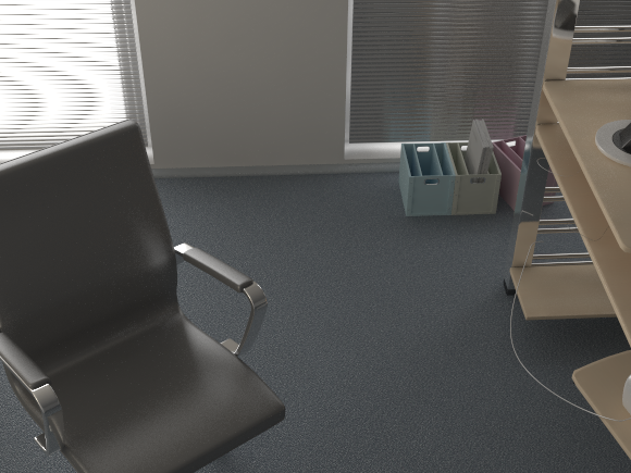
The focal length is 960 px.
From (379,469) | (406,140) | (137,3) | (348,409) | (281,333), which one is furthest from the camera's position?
(406,140)

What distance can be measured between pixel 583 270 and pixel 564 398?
1.74 feet

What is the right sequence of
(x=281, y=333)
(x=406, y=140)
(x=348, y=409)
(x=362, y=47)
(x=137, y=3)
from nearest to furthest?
1. (x=348, y=409)
2. (x=281, y=333)
3. (x=137, y=3)
4. (x=362, y=47)
5. (x=406, y=140)

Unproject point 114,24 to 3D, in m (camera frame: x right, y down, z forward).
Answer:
(-0.77, -0.82, 3.78)

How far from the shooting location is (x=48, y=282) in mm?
2380

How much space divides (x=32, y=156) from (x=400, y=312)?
1.55 metres

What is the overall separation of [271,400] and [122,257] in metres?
0.53

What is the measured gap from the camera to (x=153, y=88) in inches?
152

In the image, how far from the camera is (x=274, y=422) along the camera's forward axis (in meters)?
2.38

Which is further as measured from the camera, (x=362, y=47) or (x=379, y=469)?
(x=362, y=47)

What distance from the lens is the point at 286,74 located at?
3865mm

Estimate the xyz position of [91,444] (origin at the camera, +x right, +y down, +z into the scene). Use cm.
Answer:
(-52, 48, 227)

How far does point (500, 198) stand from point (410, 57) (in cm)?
69

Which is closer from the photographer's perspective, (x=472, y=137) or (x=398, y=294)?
(x=398, y=294)

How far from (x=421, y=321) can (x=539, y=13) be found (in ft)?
4.51

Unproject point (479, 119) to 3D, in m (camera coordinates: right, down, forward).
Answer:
(0.70, -0.50, 4.12)

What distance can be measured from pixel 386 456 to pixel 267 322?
71cm

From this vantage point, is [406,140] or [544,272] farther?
[406,140]

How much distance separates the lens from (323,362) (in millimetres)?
3238

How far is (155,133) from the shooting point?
13.1 feet

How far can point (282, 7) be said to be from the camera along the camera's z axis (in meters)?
3.69

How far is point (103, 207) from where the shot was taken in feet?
7.96

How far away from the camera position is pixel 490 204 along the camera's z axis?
388 centimetres
